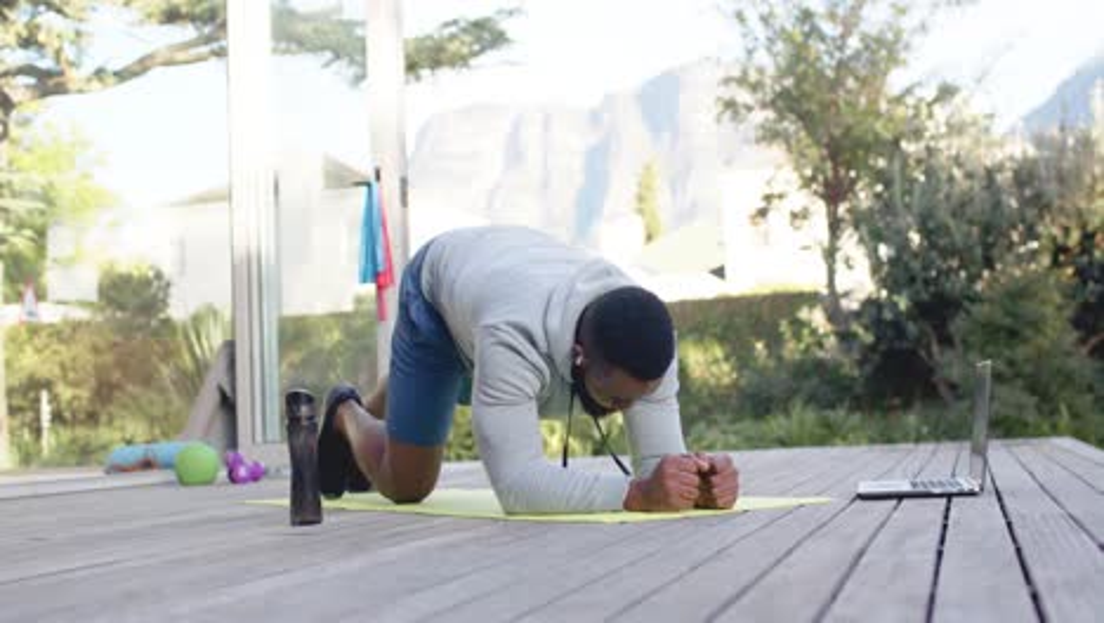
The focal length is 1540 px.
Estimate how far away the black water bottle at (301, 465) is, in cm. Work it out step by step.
Edge pixels: (300, 388), (306, 526)
True size: about 28.4 cm
Size in the image = sqrt((306 - 300)^2 + (526 - 388)^2) = 138 px
Depth = focal length * true size / size in the image = 1540 * 28.4 / 138 = 316.9 cm
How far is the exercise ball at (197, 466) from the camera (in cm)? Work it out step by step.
Edge pixels: (173, 464), (222, 464)
True size: about 18.3 cm
Size in the image = 222 - 173 = 49 px
Depth = focal length * true size / size in the image = 1540 * 18.3 / 49 = 575.1 cm
